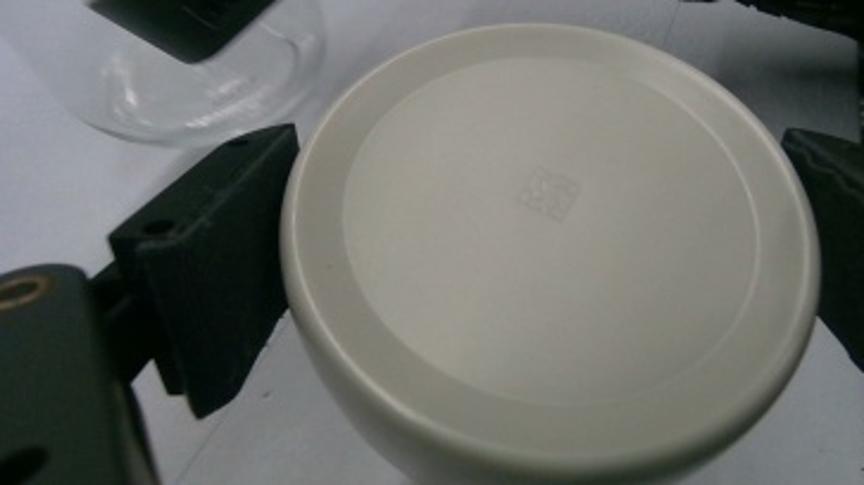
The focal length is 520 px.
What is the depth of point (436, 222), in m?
0.074
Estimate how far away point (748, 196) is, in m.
0.078
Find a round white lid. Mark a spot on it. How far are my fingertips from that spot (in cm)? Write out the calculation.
Where the fingertips would meet: pixel (527, 177), depth ≈ 10.8 cm
Round white lid: pixel (551, 272), depth ≈ 7.1 cm
Ahead = object depth − fingertip depth = 7.1 − 10.8 = -3.7 cm
Right of the fingertips ≈ 0.2 cm
Down from the fingertips ≈ 1.5 cm
Distance = √(ahead² + right² + down²) = √((-3.7)² + 0.2² + 1.5²) = 4.0 cm
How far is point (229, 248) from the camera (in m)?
0.069
